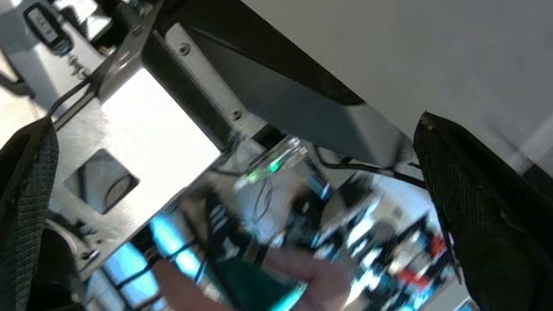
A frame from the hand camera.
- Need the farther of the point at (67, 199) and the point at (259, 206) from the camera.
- The point at (259, 206).
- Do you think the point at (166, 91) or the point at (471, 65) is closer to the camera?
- The point at (471, 65).
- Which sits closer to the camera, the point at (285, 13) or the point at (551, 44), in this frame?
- The point at (551, 44).
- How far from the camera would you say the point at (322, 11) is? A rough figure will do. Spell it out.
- Sixteen centimetres.
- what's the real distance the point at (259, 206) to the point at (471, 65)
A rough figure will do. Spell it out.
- Two hundred twelve centimetres.
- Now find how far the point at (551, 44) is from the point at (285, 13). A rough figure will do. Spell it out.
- Eight centimetres.
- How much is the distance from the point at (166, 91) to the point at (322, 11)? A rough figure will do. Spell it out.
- Thirty-one centimetres.
